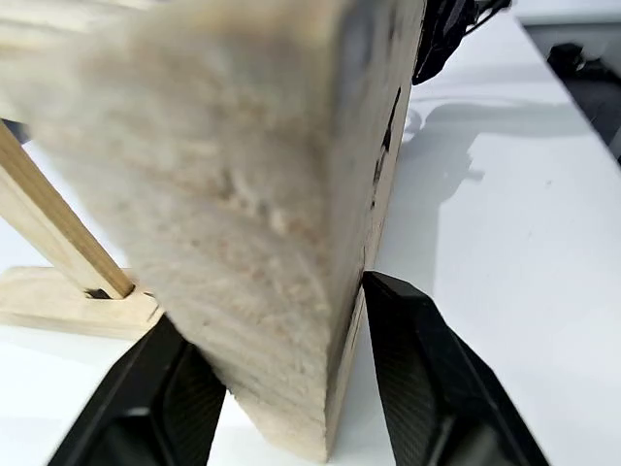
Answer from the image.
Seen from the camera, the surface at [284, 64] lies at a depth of 2.0 in.
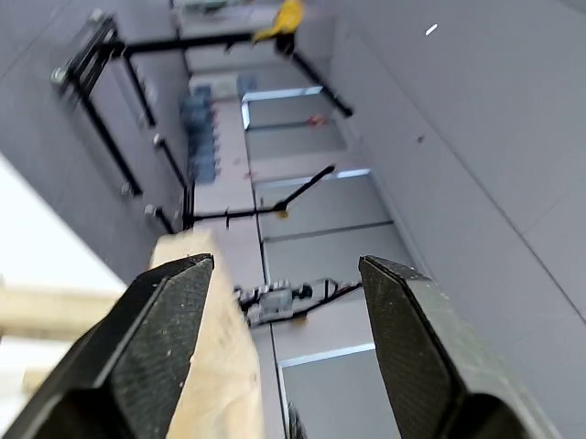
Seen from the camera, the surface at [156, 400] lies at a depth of 2.7 in.
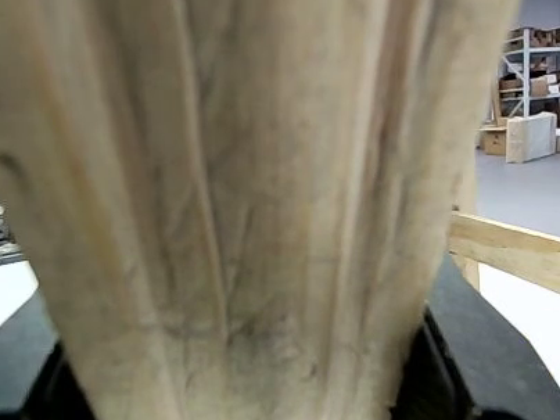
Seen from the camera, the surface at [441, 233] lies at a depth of 2.6 in.
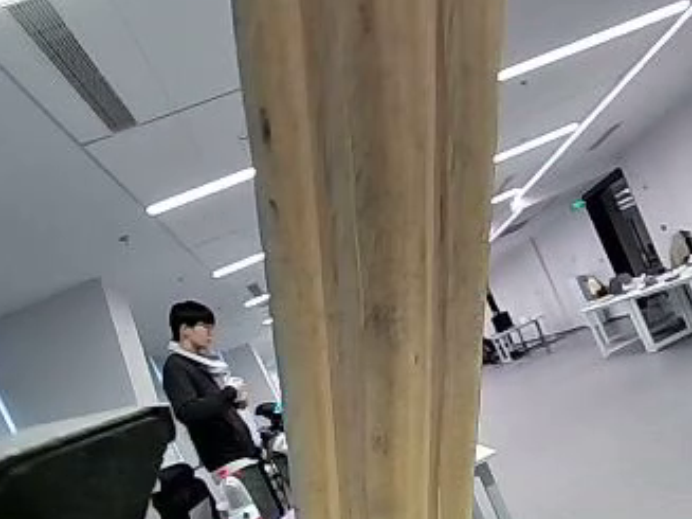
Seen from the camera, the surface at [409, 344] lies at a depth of 5.5 in.
